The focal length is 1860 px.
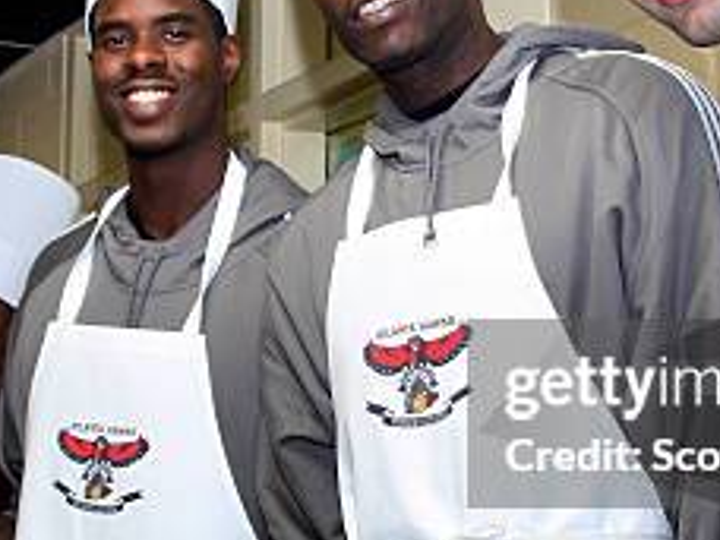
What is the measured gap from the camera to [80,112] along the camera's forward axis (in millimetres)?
4498

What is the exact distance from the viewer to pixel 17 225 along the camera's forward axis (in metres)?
3.04

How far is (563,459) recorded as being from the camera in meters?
1.49

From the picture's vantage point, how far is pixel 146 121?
2.09 meters

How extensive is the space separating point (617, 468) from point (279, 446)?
1.41 feet

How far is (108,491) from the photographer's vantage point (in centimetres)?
199

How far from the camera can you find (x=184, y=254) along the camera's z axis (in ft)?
6.78

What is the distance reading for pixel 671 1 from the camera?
1.38m

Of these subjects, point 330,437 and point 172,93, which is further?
point 172,93

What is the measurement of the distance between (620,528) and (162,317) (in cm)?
72

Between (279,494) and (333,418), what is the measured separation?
0.39 feet

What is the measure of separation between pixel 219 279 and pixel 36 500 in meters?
0.32

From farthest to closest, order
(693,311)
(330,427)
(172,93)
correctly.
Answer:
1. (172,93)
2. (330,427)
3. (693,311)

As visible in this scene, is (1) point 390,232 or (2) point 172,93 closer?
(1) point 390,232

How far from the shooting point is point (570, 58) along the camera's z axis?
1.66m

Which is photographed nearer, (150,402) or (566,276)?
(566,276)

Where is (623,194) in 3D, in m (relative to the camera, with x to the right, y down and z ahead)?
(0.21, -0.06, 1.51)

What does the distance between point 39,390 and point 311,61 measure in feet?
5.19

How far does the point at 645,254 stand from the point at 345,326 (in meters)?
0.30

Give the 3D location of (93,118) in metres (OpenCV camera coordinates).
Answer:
(-0.64, -0.37, 4.45)

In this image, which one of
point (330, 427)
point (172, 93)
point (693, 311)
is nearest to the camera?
point (693, 311)

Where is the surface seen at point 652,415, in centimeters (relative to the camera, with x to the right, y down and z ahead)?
(23, 11, 148)

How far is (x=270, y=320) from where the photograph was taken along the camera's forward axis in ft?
6.00
